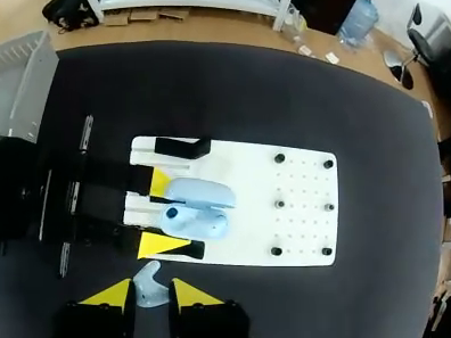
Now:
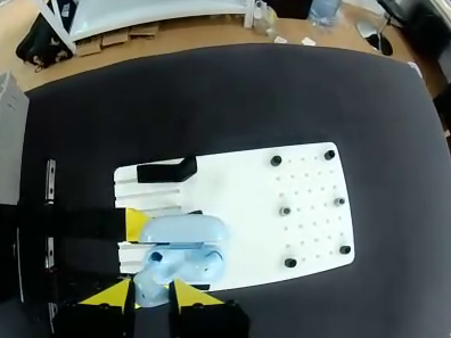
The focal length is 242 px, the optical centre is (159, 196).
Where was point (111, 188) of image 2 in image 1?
[127, 154]
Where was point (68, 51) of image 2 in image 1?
[95, 19]
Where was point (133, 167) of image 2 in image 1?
[152, 139]
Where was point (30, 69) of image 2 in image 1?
[54, 30]
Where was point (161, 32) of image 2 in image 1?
[190, 17]
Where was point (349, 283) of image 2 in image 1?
[325, 284]
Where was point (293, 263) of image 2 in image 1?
[278, 252]
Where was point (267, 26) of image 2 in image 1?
[295, 34]
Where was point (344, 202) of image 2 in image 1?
[333, 208]
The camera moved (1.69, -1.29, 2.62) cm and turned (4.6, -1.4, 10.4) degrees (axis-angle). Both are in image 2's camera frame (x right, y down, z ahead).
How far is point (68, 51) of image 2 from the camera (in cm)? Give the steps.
Same point in image 1: (95, 19)
Lens distortion: too large to triangulate
Depth by eye: about 127.0 cm
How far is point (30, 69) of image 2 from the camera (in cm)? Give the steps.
Same point in image 1: (54, 30)
Lens distortion: too large to triangulate
Depth by eye: about 139.5 cm
